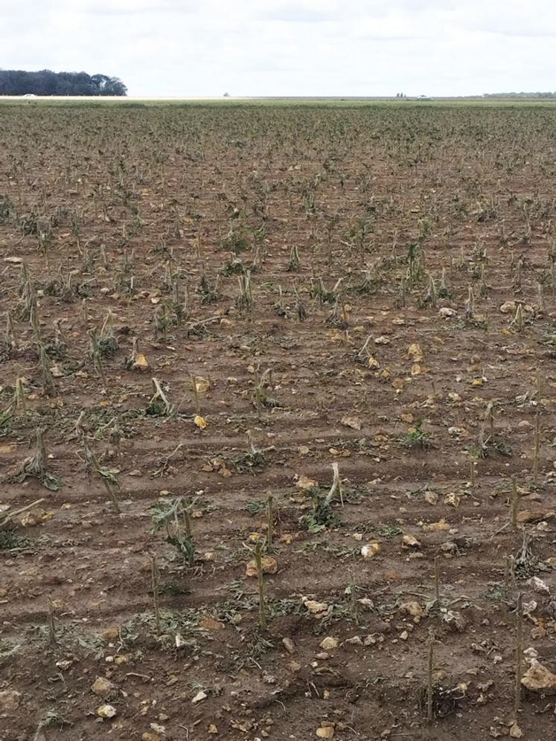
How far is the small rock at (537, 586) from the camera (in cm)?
354.7
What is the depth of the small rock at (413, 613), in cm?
340.4
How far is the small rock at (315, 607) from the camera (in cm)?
343.8
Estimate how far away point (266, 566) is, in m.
3.686
